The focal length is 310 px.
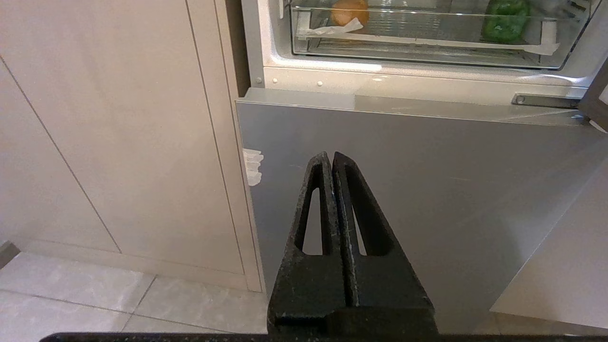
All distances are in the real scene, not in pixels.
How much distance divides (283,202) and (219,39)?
0.334 m

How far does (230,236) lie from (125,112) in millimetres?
432

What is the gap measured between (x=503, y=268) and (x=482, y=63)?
46.4cm

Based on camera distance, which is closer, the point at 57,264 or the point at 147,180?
the point at 147,180

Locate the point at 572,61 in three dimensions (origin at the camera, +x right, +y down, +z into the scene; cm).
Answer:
(41.6, -17.2, 47.6)

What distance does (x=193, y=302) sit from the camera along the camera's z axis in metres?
1.073

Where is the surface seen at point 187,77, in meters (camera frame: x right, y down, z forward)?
(-0.235, -0.187, 0.610)

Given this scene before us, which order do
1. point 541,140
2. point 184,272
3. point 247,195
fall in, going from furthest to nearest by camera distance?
point 184,272 → point 247,195 → point 541,140

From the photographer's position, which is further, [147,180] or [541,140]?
[147,180]

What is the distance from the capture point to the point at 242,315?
1033mm

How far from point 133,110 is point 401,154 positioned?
1.912 feet

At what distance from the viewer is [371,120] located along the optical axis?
0.506 m

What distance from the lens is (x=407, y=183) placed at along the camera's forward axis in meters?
0.572

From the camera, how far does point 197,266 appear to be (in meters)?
1.060

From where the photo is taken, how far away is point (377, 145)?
0.532 m

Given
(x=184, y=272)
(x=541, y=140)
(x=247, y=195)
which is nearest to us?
(x=541, y=140)

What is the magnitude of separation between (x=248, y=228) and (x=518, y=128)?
674 millimetres

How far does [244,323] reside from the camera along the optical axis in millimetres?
1010

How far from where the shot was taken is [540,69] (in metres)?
0.490

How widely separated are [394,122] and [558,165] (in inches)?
11.14

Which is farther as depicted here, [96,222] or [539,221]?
[96,222]

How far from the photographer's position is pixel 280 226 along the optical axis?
0.697 meters

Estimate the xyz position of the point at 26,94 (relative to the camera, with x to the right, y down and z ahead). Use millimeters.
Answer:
(-652, -180, 715)
